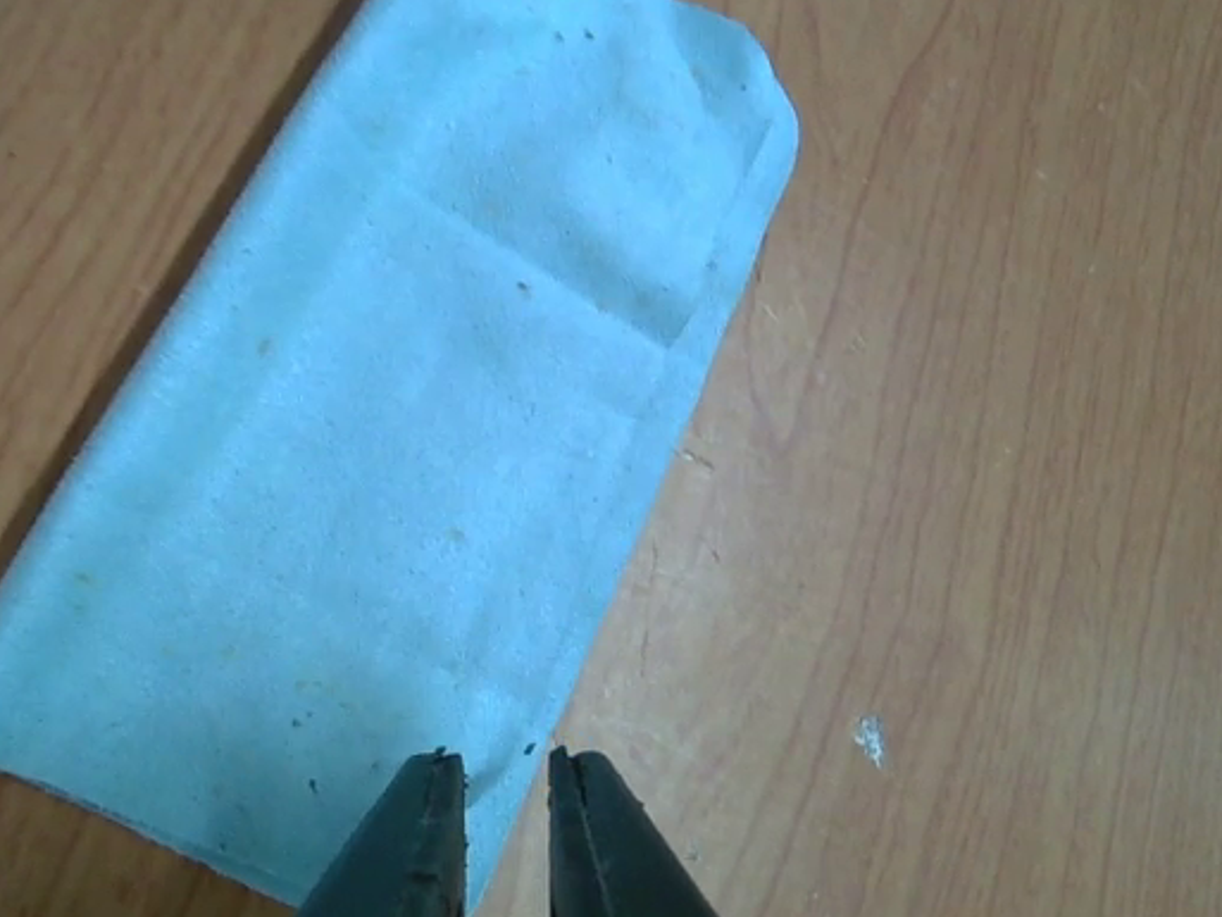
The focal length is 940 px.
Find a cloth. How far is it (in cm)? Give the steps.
Pixel: (384, 446)
Edge pixels: (184, 290), (625, 564)
Size in pixels = sqrt((625 - 184)^2 + (564 - 290)^2) = 519 px
Physical size ≈ 6.7 cm
Distance = focal length * physical size / size in pixels = 940 * 6.7 / 519 = 12.1 cm
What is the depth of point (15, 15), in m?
0.12
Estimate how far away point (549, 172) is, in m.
0.13
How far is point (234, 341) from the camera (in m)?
0.12
